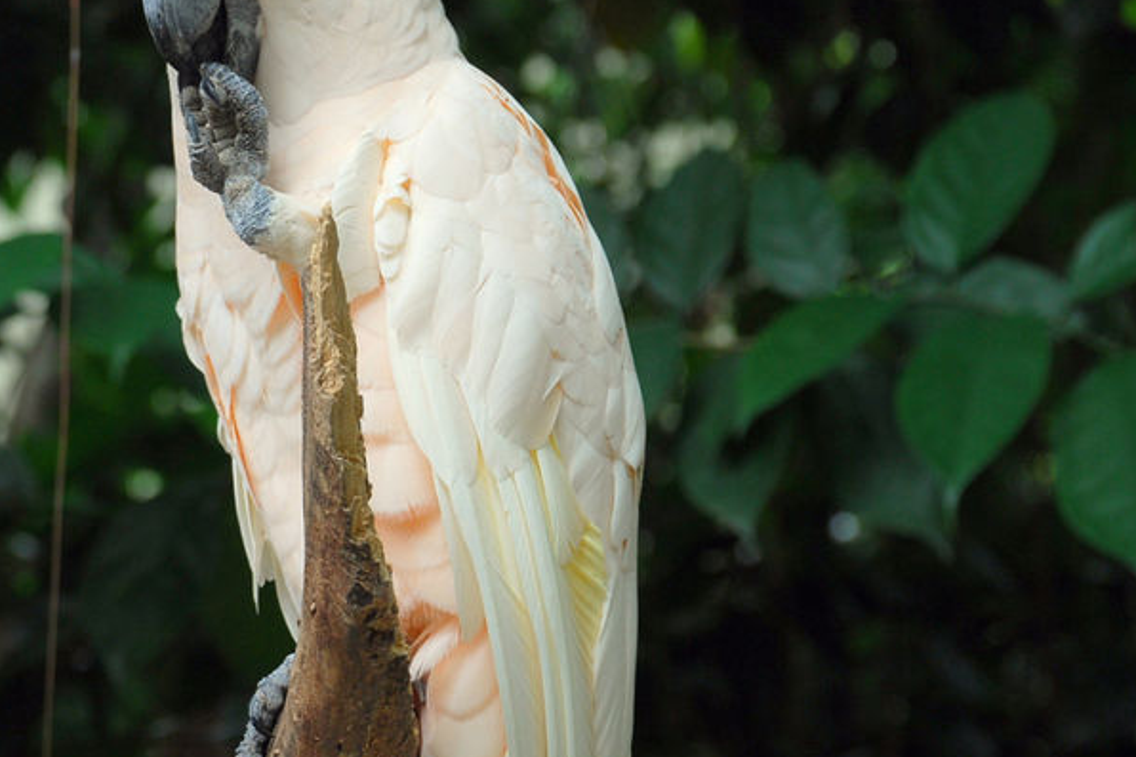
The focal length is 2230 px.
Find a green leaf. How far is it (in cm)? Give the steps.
Position in the image: (1135, 460)
Opposite edges: (1133, 569), (1135, 353)
Span in pixels = sqrt((1135 - 1133)^2 + (569 - 353)^2) = 216 px
Physical span ≈ 10.0 cm
Depth = focal length * physical span / span in pixels = 2230 * 10.0 / 216 = 103.2 cm
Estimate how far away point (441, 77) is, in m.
0.860
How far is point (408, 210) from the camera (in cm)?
83.7
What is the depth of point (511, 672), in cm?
83.8
